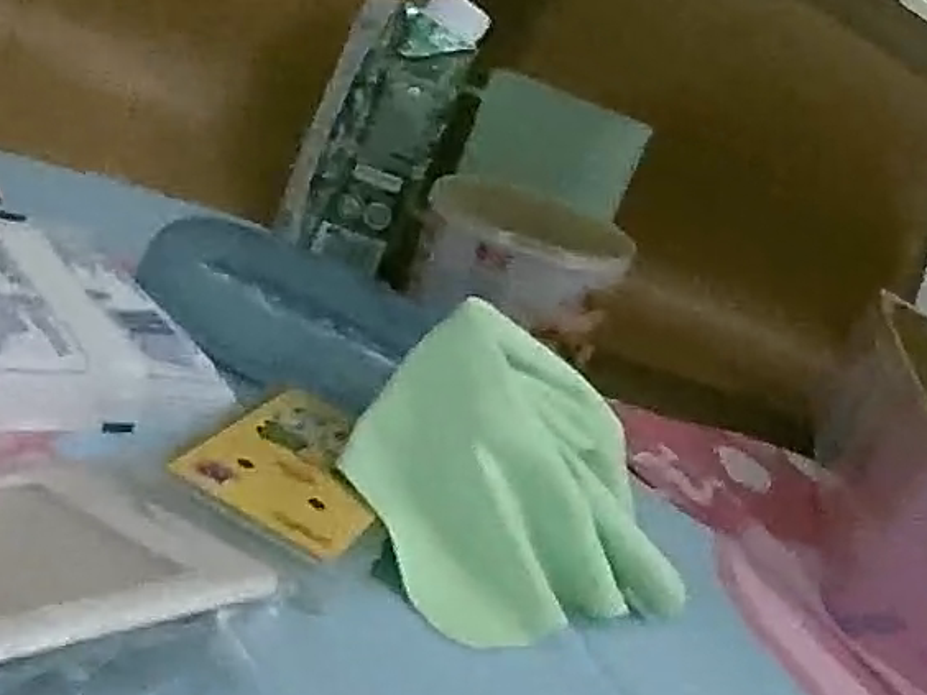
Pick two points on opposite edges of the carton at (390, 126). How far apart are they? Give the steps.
Actual size ≈ 6.6 cm
Edge pixels: (322, 96), (458, 156)
Size in the image = sqrt((458 - 322)^2 + (156 - 96)^2) = 149 px
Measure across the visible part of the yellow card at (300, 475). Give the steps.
Actual size ≈ 4.6 cm
Edge pixels: (222, 425), (377, 524)
Size in the image = sqrt((377 - 222)^2 + (524 - 425)^2) = 184 px
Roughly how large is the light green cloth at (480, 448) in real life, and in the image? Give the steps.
Actual size ≈ 8.5 cm
Edge pixels: (423, 337), (572, 626)
Size in the image = sqrt((572 - 423)^2 + (626 - 337)^2) = 325 px
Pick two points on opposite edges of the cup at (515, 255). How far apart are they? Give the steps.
Actual size ≈ 7.7 cm
Edge pixels: (424, 233), (618, 281)
Size in the image = sqrt((618 - 424)^2 + (281 - 233)^2) = 200 px
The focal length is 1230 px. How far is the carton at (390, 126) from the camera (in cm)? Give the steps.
Depth = focal length * actual size / size in the image = 1230 * 6.6 / 149 = 54.5 cm
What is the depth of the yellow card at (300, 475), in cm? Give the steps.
Depth = focal length * actual size / size in the image = 1230 * 4.6 / 184 = 30.8 cm
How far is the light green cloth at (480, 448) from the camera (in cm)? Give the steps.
Depth = focal length * actual size / size in the image = 1230 * 8.5 / 325 = 32.2 cm
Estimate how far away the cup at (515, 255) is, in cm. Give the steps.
Depth = focal length * actual size / size in the image = 1230 * 7.7 / 200 = 47.4 cm
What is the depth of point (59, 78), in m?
0.49
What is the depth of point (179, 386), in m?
0.30
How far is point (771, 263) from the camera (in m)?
0.70
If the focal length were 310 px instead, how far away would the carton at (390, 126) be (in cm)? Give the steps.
Depth = focal length * actual size / size in the image = 310 * 6.6 / 149 = 13.7 cm
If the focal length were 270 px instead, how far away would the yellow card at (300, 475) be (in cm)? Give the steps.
Depth = focal length * actual size / size in the image = 270 * 4.6 / 184 = 6.8 cm
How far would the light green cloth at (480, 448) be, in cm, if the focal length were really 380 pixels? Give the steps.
Depth = focal length * actual size / size in the image = 380 * 8.5 / 325 = 9.9 cm
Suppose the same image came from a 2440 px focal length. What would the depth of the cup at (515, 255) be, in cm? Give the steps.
Depth = focal length * actual size / size in the image = 2440 * 7.7 / 200 = 93.9 cm
